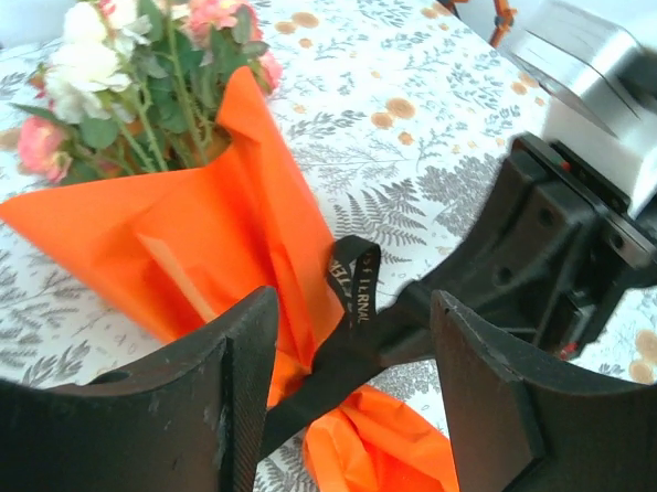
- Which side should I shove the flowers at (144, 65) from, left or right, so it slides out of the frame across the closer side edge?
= right
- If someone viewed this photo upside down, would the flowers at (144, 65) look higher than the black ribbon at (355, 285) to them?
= no
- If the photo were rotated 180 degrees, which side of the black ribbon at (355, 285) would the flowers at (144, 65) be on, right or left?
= right
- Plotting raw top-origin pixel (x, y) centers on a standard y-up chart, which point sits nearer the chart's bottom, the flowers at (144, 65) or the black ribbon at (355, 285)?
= the flowers
